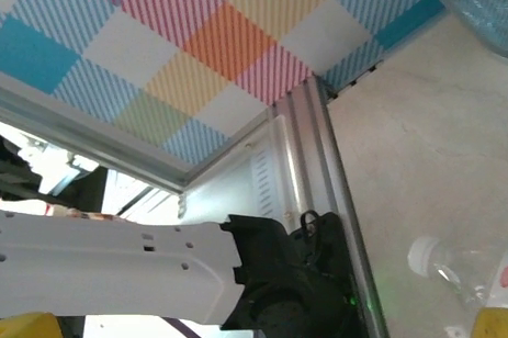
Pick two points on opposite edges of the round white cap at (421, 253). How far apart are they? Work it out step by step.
Physical size ≈ 3.0 cm
Endpoints: (415, 272), (427, 236)
Apparent size = sqrt((427 - 415)^2 + (272 - 236)^2) = 38 px
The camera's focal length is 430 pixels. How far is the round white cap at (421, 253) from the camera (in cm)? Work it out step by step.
Depth = focal length * physical size / apparent size = 430 * 3.0 / 38 = 33.9 cm
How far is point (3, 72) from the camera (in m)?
0.54
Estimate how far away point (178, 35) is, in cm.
52.5
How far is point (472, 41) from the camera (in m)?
0.42
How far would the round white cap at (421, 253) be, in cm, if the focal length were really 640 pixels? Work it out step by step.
Depth = focal length * physical size / apparent size = 640 * 3.0 / 38 = 50.5 cm
